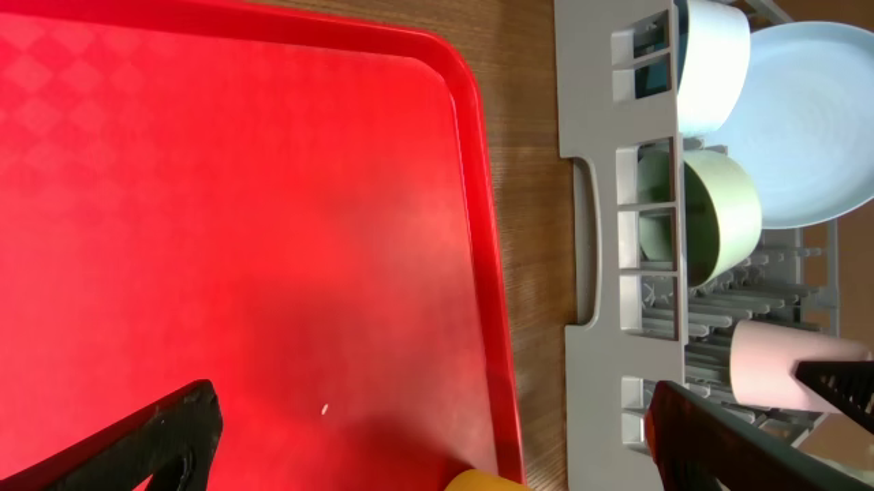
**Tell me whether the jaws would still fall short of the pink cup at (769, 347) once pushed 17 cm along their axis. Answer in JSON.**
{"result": true}

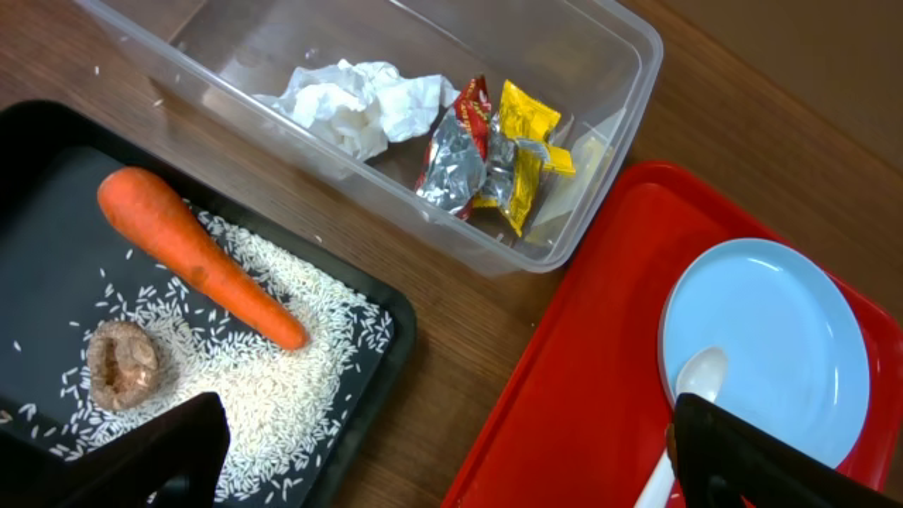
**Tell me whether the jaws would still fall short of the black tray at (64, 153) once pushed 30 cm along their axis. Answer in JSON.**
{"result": false}

